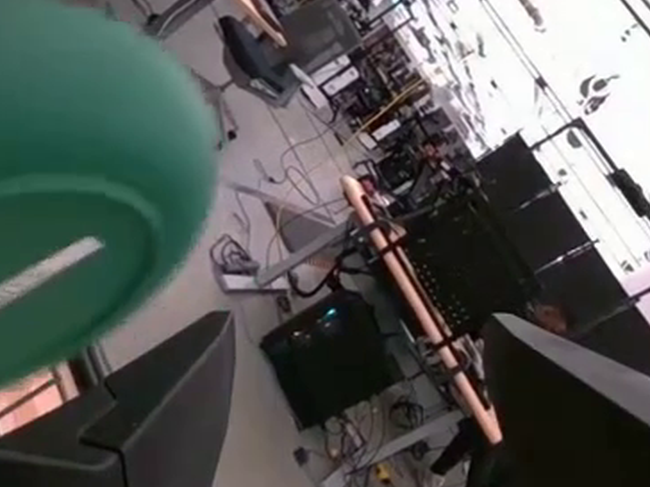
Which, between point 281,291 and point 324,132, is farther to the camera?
point 324,132

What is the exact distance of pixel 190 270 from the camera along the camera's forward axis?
8.565 feet

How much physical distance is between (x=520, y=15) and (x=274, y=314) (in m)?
2.735

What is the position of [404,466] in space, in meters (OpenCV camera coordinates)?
(0.448, 1.268, 3.310)

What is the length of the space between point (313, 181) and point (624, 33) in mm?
2413

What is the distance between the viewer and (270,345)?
109.00 inches

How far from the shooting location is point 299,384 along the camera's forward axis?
2704 millimetres

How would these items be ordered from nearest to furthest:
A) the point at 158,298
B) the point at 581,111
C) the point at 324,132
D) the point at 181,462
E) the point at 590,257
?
the point at 181,462
the point at 158,298
the point at 590,257
the point at 581,111
the point at 324,132

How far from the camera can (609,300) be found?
10.020ft

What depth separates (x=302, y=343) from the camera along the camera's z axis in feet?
8.908

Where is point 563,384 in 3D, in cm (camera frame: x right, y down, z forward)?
(3.3, 1.9, 8.0)

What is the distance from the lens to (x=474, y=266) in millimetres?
2391

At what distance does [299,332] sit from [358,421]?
613mm

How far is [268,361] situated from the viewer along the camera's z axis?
276.9 cm

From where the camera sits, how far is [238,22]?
3.558 m

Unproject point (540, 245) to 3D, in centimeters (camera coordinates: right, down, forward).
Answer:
(118.7, 0.8, 321.8)

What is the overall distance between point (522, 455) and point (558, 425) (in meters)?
0.013

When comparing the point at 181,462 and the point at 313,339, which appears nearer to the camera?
the point at 181,462

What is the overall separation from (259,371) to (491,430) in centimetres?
103.1

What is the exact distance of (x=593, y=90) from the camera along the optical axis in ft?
12.174

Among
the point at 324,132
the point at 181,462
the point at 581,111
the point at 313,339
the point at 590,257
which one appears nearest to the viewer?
the point at 181,462

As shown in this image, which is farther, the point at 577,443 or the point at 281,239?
the point at 281,239

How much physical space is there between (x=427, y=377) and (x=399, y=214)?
0.831m
